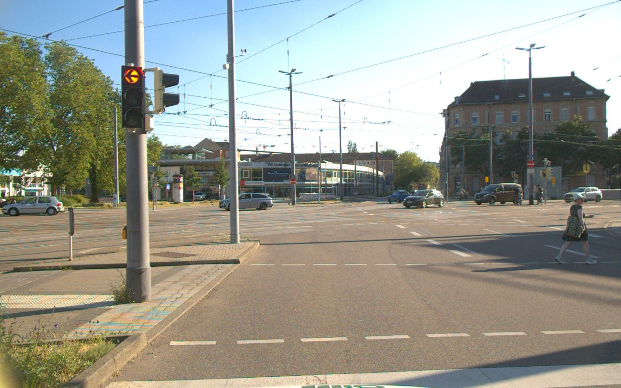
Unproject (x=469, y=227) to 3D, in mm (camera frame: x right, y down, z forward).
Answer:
(6666, 1507, 22693)

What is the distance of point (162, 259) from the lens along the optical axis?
38.1 feet

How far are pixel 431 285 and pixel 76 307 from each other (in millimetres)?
5579

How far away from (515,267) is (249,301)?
6.50 m

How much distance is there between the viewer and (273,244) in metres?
15.5

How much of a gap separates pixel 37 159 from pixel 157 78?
6179 centimetres

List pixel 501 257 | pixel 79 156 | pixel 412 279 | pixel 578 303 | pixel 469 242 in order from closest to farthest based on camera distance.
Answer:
pixel 578 303
pixel 412 279
pixel 501 257
pixel 469 242
pixel 79 156

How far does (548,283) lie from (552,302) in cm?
174

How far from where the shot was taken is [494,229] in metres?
21.7

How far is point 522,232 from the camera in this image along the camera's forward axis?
66.0 ft

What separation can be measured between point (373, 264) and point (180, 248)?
5.06m

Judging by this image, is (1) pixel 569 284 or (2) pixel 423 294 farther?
(1) pixel 569 284

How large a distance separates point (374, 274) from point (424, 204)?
33440 millimetres

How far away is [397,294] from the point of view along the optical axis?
8225 millimetres

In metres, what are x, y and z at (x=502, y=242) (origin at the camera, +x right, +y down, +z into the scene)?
(5.96, 1.57, 16.69)

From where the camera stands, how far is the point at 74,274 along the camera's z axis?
10212 mm

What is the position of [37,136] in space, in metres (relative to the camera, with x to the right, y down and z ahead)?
(-31.47, -5.81, 59.06)

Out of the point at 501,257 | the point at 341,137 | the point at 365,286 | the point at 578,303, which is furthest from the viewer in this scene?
the point at 341,137

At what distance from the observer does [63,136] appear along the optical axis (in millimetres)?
64066

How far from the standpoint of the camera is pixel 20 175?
68.0 metres

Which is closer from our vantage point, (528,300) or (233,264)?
(528,300)

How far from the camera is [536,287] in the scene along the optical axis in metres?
8.73

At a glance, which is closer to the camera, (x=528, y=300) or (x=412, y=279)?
(x=528, y=300)
